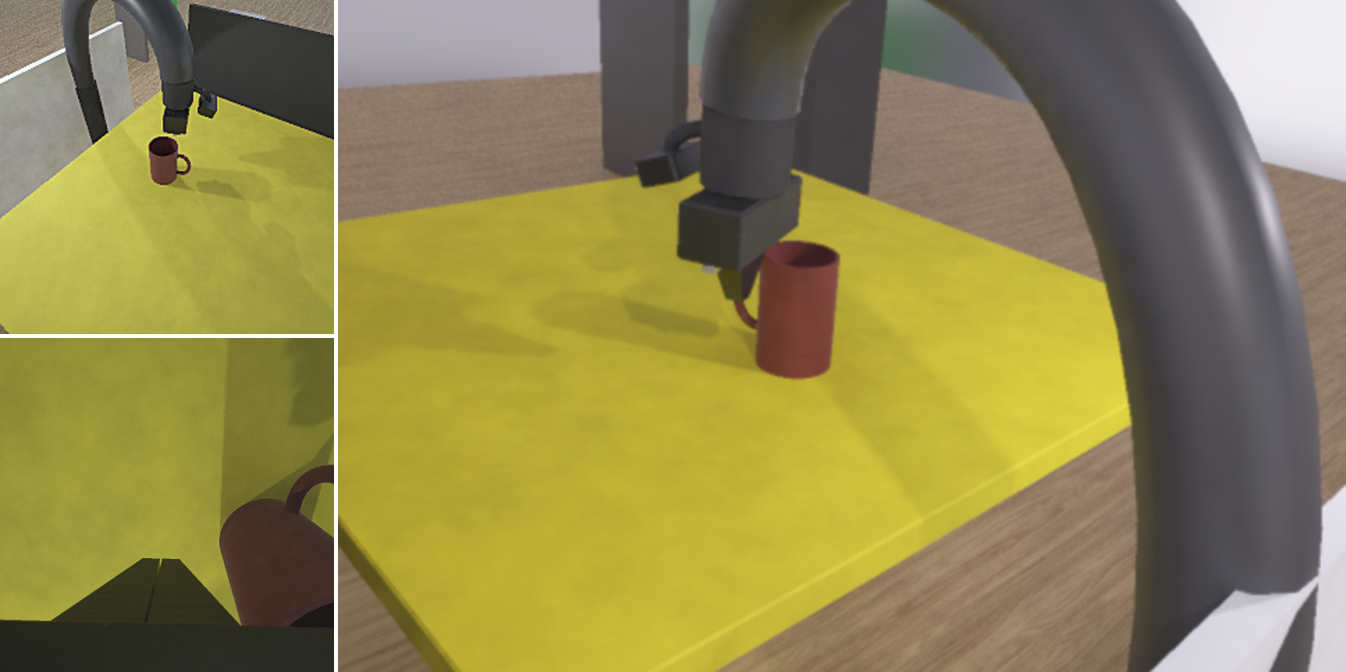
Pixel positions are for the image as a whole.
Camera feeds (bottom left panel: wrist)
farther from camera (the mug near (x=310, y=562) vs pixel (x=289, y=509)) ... Pixel (x=289, y=509)
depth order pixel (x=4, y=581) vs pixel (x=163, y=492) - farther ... Pixel (x=4, y=581)
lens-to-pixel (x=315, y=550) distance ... 10.4 cm
